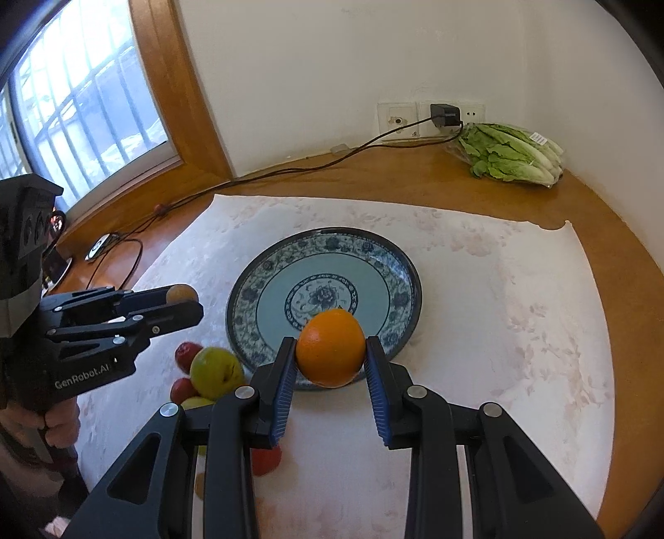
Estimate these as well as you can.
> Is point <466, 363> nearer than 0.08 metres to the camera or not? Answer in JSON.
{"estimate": false}
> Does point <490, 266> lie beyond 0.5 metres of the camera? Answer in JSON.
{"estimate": false}
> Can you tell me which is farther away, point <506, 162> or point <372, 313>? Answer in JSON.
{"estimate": "point <506, 162>"}
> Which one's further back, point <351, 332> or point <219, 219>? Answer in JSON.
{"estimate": "point <219, 219>"}
